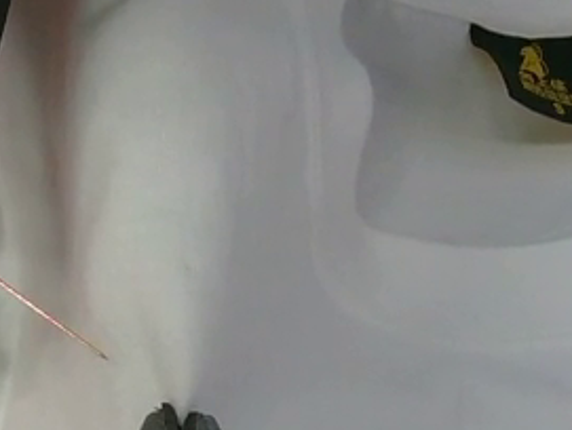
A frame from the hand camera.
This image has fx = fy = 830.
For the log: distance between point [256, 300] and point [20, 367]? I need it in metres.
approx 0.071 meters

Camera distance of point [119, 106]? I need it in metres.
Looks like 0.178 meters.

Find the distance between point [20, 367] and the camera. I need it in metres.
Around 0.214 meters.

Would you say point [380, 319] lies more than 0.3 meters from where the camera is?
nope

